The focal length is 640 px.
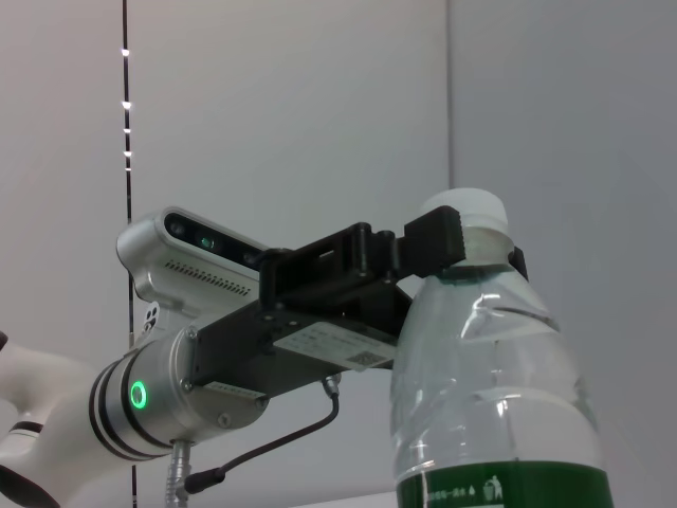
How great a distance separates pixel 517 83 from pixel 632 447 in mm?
408

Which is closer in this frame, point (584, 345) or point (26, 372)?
point (26, 372)

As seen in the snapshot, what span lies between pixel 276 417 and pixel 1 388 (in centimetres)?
41.4

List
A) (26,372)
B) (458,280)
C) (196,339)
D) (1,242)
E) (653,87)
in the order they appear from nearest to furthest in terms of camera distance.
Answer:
(458,280) → (196,339) → (26,372) → (653,87) → (1,242)

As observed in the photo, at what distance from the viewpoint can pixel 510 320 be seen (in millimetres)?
186

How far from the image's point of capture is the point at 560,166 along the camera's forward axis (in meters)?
0.67

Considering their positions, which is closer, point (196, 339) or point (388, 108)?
point (196, 339)

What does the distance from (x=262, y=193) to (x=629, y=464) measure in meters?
0.50

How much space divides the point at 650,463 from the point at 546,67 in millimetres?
407

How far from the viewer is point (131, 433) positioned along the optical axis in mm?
314

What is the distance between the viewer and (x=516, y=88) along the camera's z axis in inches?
29.22

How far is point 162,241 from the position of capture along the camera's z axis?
33.6cm

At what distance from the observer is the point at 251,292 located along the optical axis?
0.38 metres

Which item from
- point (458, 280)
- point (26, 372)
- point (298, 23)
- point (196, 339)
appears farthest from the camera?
point (298, 23)

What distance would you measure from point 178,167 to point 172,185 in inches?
0.90

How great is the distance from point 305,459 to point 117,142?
439 mm

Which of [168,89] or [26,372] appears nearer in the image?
[26,372]

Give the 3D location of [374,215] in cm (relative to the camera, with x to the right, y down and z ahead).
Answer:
(3.8, -5.3, 84.4)

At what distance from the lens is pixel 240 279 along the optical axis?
1.198 feet

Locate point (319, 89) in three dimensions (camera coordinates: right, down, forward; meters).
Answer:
(-0.033, -0.215, 0.831)

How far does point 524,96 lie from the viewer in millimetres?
729

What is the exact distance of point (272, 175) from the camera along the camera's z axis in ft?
2.63

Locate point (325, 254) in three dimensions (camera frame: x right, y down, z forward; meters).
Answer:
(-0.007, 0.000, 0.207)
